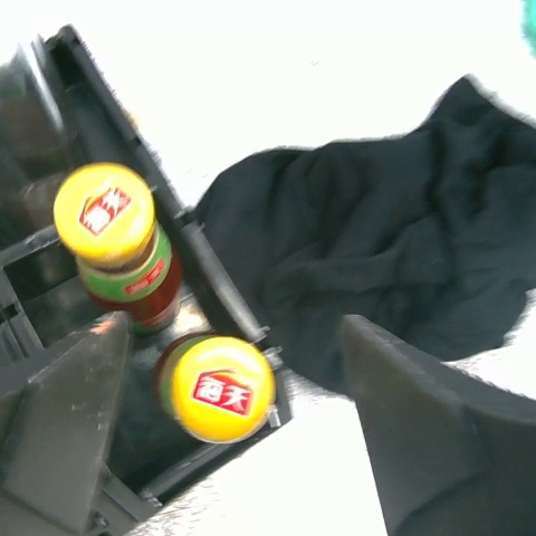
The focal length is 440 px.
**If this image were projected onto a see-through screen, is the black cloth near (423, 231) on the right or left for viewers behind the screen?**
left

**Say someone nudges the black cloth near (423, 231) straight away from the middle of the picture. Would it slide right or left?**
right

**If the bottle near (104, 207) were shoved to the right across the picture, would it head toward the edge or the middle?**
the middle

